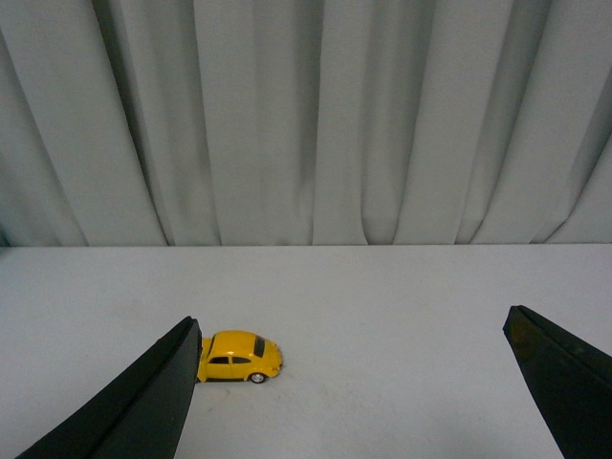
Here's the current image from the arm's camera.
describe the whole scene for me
A small yellow toy car sits on a plain white surface, left of center. Pale grey curtains hang across the background. Two dark gripper fingers reach in from the lower left and lower right, with the left one partly covering the back of the car.
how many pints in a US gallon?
8 pints
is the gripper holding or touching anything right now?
No, the jaws are open with nothing held between them.
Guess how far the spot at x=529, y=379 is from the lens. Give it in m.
0.090
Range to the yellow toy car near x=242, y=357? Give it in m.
0.377
